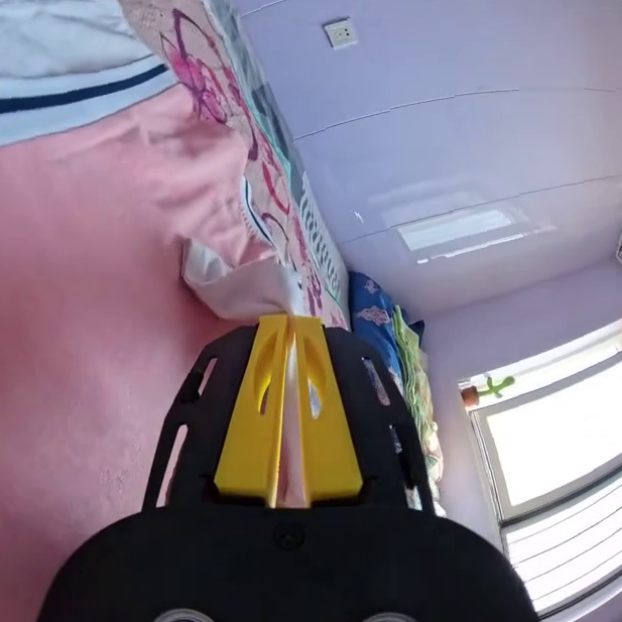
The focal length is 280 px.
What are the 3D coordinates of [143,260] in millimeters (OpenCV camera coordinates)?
(-93, -29, 140)

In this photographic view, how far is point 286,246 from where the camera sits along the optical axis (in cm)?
44.4

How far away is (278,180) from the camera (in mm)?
506

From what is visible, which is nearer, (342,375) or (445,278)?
(342,375)

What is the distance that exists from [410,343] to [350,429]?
1378mm

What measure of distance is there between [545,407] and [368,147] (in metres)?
1.67

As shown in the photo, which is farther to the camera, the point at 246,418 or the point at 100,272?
the point at 100,272

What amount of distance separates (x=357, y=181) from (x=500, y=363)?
1335mm

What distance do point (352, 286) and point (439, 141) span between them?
81.6 centimetres

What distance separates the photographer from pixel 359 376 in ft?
0.30

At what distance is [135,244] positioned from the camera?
5.34 inches

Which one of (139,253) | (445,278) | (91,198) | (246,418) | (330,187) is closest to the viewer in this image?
(246,418)

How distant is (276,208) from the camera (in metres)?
0.45

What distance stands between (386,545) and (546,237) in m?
2.09

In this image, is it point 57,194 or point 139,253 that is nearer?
point 57,194

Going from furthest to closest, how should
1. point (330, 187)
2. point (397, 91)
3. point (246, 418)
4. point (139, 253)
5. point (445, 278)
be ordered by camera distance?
point (445, 278) → point (330, 187) → point (397, 91) → point (139, 253) → point (246, 418)

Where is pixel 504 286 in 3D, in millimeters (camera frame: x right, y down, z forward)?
(1341, -173, 1705)

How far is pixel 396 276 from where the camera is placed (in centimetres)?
161.0

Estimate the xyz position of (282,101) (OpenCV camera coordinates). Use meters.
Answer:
(-0.102, -0.830, 0.944)

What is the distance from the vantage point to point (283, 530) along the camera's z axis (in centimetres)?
4.6

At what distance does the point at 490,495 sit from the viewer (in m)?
1.06

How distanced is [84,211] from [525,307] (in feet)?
7.24

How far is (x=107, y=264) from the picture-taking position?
114mm
